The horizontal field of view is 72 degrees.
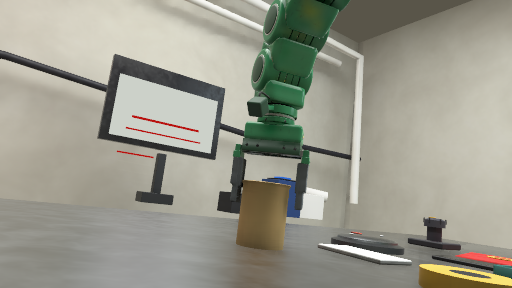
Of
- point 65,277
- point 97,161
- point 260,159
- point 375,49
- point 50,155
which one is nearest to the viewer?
point 65,277

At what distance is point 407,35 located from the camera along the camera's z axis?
3.168 meters

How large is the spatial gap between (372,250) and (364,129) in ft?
9.260

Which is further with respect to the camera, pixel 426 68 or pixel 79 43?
pixel 426 68

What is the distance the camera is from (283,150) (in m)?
0.564

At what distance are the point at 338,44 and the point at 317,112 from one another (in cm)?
62.3

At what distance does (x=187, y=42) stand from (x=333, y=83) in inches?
59.23

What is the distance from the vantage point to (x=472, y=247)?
1302mm

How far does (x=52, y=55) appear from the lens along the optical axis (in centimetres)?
207.2

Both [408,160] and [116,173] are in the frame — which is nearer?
[116,173]

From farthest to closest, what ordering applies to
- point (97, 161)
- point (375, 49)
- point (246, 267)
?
point (375, 49) → point (97, 161) → point (246, 267)

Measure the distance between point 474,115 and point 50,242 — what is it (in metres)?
2.850

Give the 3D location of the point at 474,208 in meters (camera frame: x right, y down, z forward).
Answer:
(1.511, 0.446, 2.443)

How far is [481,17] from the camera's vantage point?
8.708 ft

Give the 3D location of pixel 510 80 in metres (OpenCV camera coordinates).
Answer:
(1.736, -0.433, 2.410)

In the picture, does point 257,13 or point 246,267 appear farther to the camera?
point 257,13

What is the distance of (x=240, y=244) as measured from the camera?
54.2 cm

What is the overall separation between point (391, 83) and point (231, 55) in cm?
149.8

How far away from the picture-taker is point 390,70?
127.89 inches

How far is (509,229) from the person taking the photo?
7.384ft

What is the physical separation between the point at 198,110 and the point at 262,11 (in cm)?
120.8

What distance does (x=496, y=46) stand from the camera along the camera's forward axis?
2527 mm

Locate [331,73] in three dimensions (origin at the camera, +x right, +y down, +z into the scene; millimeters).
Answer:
(725, -677, 3391)
